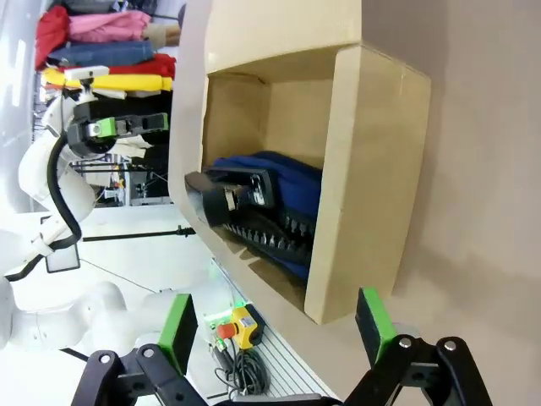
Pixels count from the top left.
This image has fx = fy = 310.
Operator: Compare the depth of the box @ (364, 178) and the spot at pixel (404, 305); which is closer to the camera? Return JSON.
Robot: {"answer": "box @ (364, 178)"}
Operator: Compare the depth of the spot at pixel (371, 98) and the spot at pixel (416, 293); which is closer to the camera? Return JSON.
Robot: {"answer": "spot at pixel (371, 98)"}
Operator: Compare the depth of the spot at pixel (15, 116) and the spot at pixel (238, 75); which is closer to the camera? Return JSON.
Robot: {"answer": "spot at pixel (238, 75)"}
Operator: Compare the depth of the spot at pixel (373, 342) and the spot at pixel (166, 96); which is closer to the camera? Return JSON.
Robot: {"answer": "spot at pixel (373, 342)"}
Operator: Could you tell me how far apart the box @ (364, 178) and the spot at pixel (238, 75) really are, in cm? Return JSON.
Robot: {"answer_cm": 24.4}
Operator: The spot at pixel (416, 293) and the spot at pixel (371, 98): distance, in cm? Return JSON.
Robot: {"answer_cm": 15.6}
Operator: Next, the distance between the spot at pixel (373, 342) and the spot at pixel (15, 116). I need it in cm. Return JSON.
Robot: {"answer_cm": 559.8}
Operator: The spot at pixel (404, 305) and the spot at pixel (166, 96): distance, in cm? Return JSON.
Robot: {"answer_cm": 174.5}
